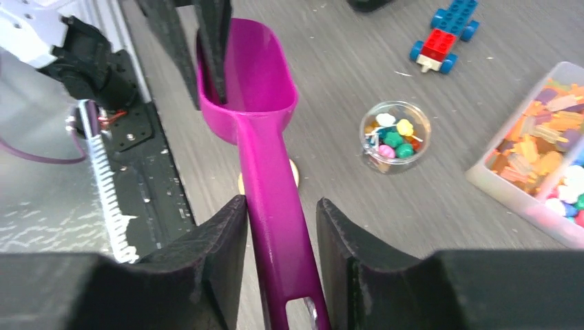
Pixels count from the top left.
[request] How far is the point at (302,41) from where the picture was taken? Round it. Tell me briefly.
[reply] The camera is 49 cm from the point at (302,41).
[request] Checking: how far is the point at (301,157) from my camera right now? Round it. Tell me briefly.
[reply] I'd say 44 cm.
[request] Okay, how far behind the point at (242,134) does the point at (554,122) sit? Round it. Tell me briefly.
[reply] 21 cm behind.
